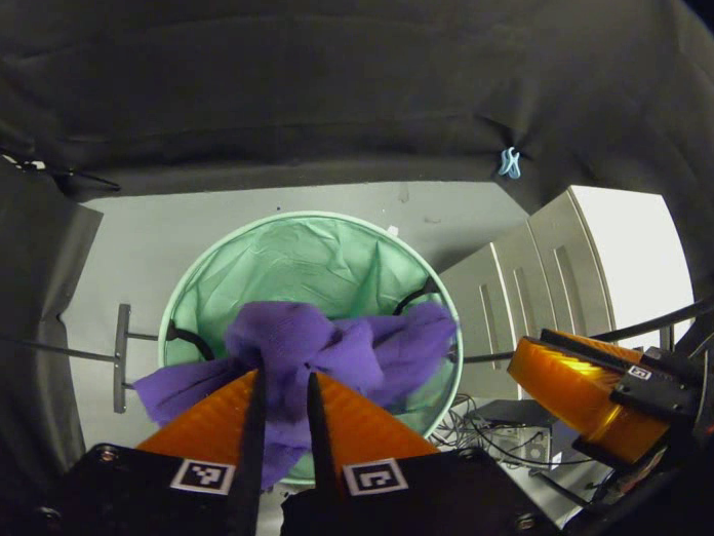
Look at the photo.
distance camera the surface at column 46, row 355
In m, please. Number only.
0.505

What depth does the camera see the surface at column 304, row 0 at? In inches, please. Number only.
14.1

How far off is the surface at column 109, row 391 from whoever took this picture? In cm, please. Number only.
56.2

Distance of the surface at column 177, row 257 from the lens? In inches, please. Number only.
31.1

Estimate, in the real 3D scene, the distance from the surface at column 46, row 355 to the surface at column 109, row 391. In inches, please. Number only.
7.9

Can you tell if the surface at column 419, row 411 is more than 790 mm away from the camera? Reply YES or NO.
NO

